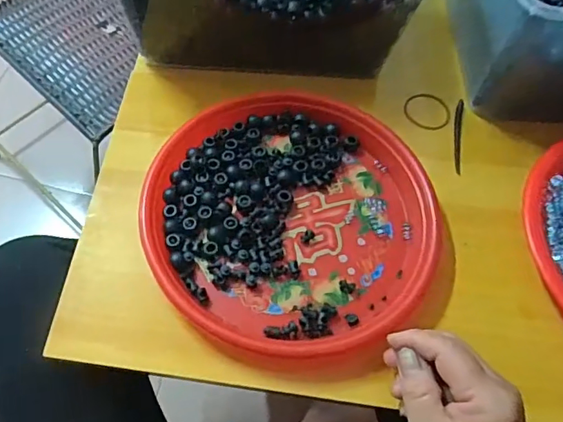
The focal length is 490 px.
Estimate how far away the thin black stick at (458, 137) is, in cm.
45.5
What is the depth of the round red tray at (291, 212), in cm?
41.6
